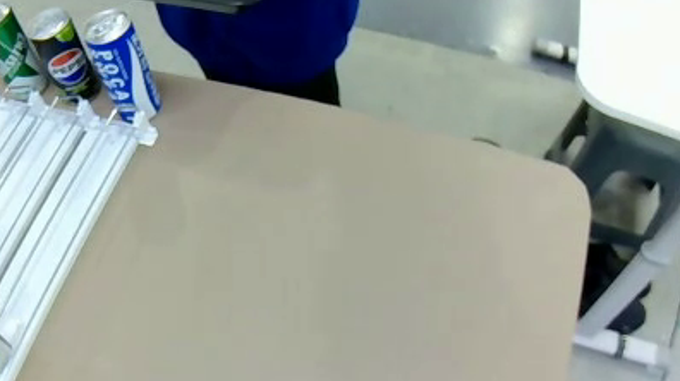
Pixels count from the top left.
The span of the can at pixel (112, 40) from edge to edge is 5 cm.
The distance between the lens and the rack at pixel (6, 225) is 64 cm.
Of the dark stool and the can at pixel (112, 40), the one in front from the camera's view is the can.
